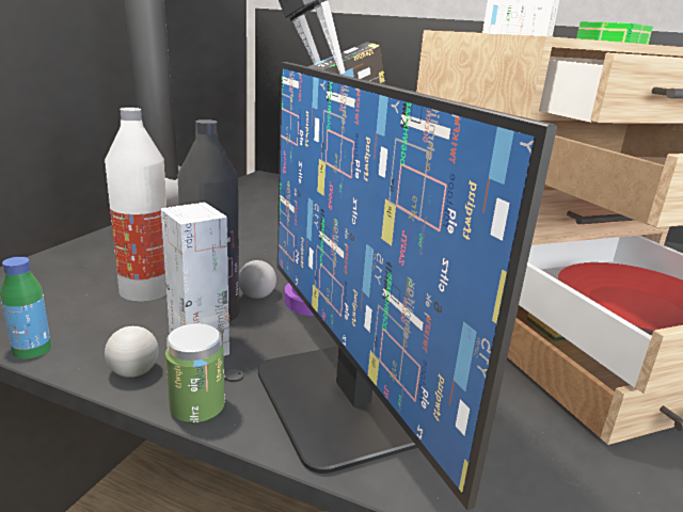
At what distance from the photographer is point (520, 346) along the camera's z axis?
0.771 metres

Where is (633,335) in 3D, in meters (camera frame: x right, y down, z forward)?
(0.322, 0.088, 0.591)

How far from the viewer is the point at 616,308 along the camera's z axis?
75.9 cm

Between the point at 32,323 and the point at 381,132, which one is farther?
the point at 32,323

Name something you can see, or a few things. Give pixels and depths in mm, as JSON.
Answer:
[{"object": "jar", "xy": [195, 372], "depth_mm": 609}, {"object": "bottle", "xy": [24, 309], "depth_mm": 712}, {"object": "box", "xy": [196, 268], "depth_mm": 697}]

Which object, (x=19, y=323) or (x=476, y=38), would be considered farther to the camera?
(x=476, y=38)

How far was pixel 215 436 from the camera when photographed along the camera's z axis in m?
0.623

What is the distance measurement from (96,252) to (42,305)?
0.369m

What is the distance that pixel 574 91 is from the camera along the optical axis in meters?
0.640

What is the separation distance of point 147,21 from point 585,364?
3.112 ft

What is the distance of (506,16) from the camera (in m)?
0.793

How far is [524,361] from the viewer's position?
76.5 centimetres

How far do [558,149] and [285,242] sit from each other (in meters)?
0.404

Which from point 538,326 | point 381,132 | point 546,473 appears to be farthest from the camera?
point 538,326

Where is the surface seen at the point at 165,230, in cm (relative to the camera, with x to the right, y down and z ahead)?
(-23.3, -3.3, 71.1)

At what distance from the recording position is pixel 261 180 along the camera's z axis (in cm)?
166.7

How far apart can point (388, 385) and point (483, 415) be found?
15.4 cm

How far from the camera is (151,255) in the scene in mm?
886
